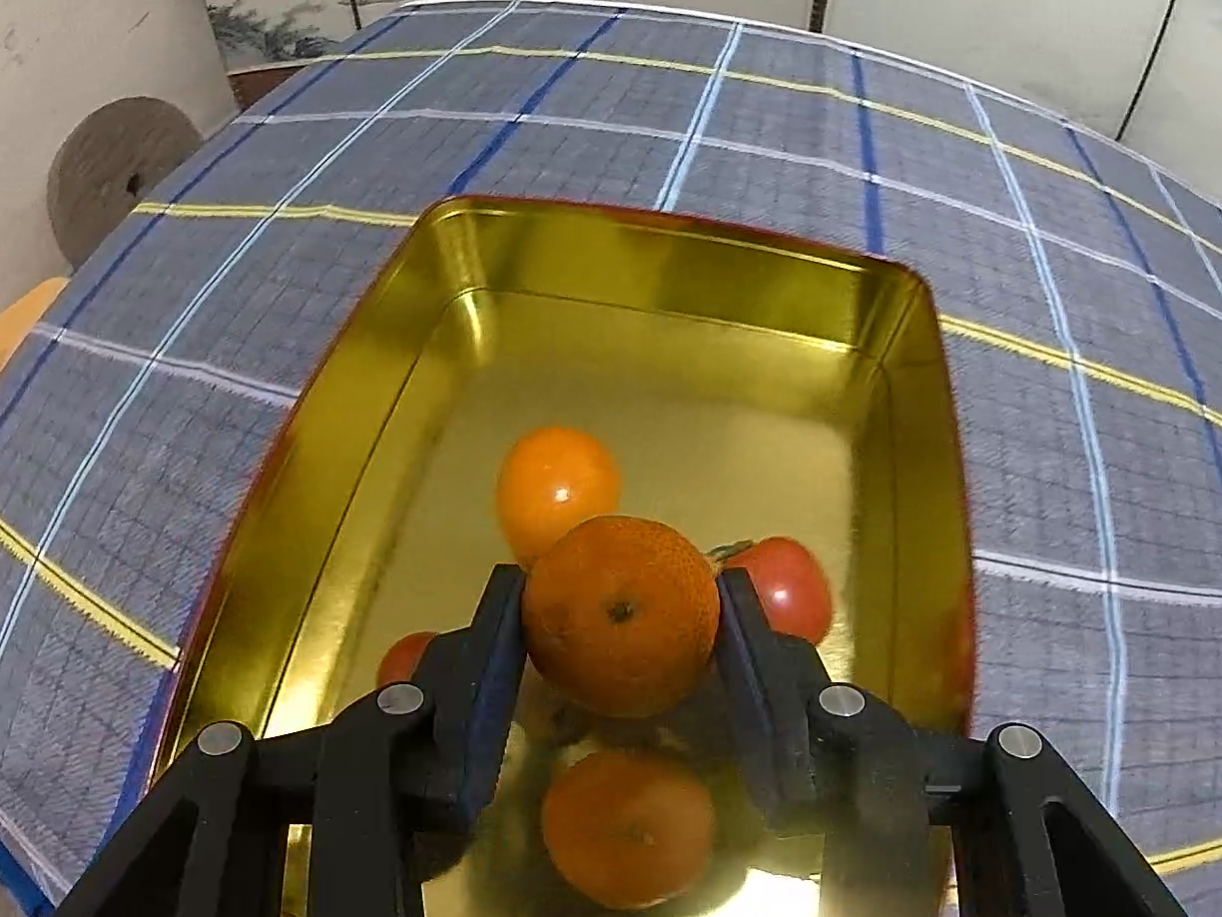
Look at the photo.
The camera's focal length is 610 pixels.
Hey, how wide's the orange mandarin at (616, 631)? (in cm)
3.4
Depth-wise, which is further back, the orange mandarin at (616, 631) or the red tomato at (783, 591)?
red tomato
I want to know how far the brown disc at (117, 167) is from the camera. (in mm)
980
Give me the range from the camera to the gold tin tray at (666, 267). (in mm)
213
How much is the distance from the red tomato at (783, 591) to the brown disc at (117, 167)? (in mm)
1595
